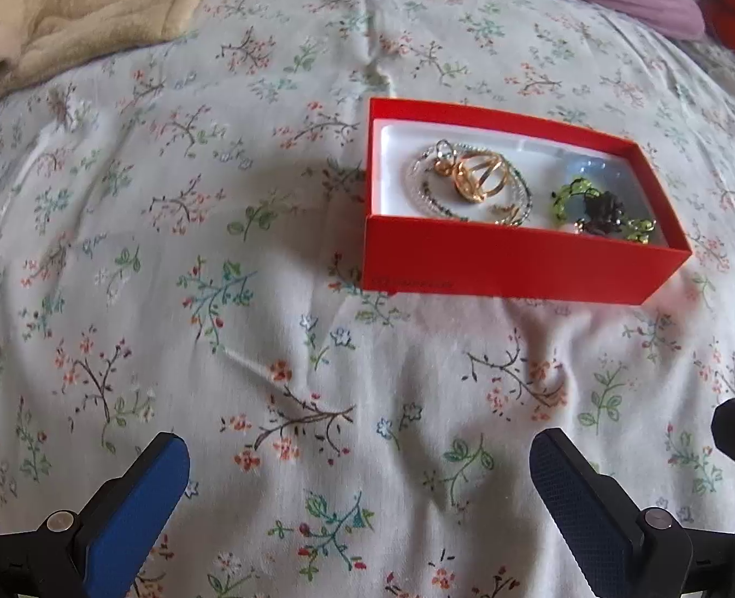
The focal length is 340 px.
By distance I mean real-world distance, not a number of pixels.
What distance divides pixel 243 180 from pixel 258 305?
0.302 feet

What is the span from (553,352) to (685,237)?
0.103 m

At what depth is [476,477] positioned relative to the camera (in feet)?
0.513

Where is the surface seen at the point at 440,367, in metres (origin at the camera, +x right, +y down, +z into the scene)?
(0.034, 0.032, 0.182)

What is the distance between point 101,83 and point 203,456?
41.1cm

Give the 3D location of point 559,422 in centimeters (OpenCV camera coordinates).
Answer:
(9.2, 5.8, 16.9)

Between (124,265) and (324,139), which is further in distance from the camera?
(324,139)

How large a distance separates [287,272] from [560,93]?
0.304 metres

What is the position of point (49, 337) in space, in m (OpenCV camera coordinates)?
(-0.194, 0.022, 0.185)

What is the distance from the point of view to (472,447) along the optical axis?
0.536 feet

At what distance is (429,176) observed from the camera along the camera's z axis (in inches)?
7.79

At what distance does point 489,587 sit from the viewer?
129mm

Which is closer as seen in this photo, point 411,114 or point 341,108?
point 411,114

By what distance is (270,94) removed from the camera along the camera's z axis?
0.924 ft

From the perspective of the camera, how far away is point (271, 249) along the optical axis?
0.673 feet

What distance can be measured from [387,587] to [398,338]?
0.113 meters

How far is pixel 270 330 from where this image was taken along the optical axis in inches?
7.23

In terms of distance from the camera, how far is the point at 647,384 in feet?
0.580

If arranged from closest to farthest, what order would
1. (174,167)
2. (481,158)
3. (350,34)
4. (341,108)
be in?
(481,158)
(174,167)
(341,108)
(350,34)

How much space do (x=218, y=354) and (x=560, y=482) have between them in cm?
15.3

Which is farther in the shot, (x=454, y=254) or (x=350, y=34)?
(x=350, y=34)

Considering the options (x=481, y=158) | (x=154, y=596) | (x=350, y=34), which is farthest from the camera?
(x=350, y=34)

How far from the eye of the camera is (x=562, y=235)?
0.507 ft
